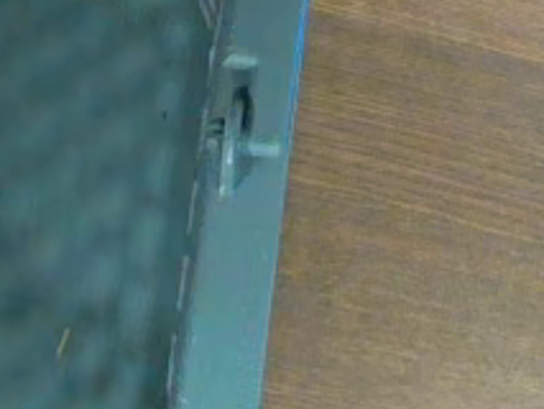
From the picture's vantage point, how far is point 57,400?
0.44 metres

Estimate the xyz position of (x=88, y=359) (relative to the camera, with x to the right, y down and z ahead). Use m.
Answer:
(-0.094, 0.079, 0.439)

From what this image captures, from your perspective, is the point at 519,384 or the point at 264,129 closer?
the point at 264,129

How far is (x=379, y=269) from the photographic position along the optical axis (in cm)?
45.9

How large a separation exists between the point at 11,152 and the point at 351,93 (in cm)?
18.7

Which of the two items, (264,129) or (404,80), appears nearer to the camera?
(264,129)

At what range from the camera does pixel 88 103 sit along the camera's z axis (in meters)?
0.45

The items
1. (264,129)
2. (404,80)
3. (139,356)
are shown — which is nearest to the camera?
(264,129)

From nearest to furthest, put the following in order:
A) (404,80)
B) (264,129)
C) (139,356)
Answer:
1. (264,129)
2. (139,356)
3. (404,80)

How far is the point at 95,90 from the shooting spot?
1.470 feet

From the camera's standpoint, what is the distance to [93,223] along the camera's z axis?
1.456 ft

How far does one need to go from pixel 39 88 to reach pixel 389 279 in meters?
0.21

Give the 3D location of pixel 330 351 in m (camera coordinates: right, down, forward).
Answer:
(0.032, 0.079, 0.453)

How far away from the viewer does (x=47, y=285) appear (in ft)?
1.45

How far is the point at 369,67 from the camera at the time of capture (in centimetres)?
47.3

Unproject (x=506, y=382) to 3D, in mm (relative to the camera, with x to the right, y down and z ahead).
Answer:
(129, 97, 453)

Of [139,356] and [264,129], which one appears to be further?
[139,356]

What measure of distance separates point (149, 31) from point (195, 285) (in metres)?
0.30

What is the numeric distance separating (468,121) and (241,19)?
12.43 inches

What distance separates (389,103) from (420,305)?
0.12m

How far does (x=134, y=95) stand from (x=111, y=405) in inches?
6.36

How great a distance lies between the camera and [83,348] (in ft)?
1.44

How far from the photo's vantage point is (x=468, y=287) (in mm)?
459
